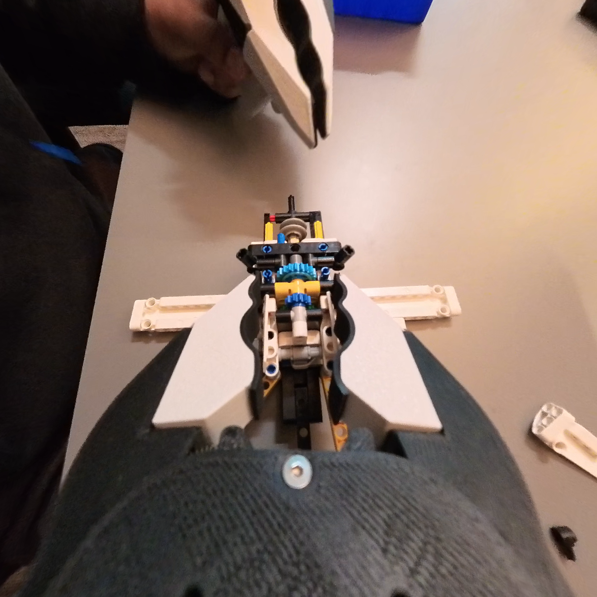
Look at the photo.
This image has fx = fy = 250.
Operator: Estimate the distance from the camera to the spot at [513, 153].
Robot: I'd say 9.1 in.
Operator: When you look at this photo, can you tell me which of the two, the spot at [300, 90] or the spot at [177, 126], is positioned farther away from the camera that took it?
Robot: It's the spot at [177, 126].
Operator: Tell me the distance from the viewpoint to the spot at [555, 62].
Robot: 10.3 in or so.
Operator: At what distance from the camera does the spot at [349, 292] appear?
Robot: About 4.5 in from the camera.
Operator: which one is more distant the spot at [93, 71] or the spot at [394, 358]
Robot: Looks like the spot at [93, 71].
